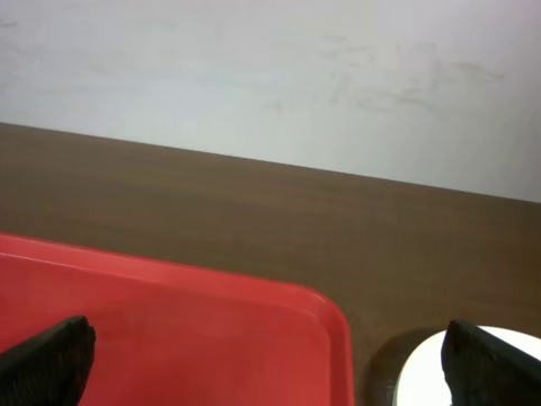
hand lateral shift for the plate near [425, 377] = 11 cm right
the tray near [134, 293] L/R of the jaws = left
fingertips to the tray near [134, 293] along approach axis = 19 cm
sensor-to-plate near [425, 377] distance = 26 cm
the plate near [425, 377] vertical alignment error from the gripper axis, hand camera = 15 cm down
